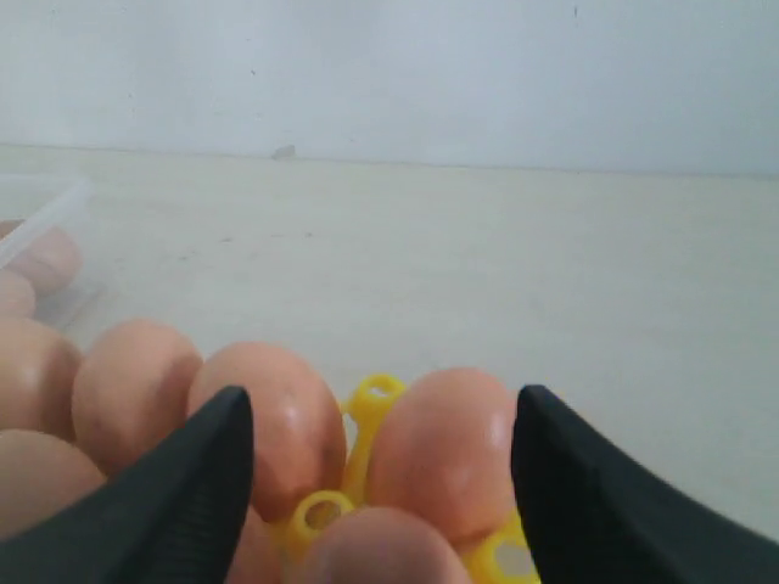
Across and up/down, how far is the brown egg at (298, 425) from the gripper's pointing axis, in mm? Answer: left 24 mm, down 26 mm
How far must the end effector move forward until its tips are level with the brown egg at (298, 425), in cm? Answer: approx. 3.9 cm
